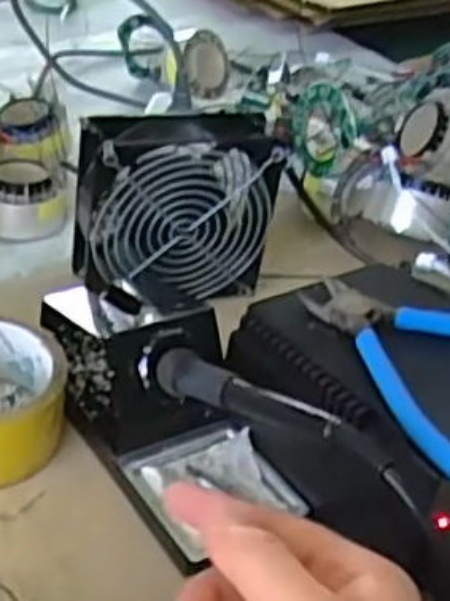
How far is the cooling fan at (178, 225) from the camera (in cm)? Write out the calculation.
Opposite edges: (75, 211), (273, 211)
Actual span ≈ 12.4 cm
Apparent span = 273 − 75 = 198 px
Focal length ≈ 910 px
Distance = focal length × actual span / apparent span = 910 × 12.4 / 198 = 57.0 cm
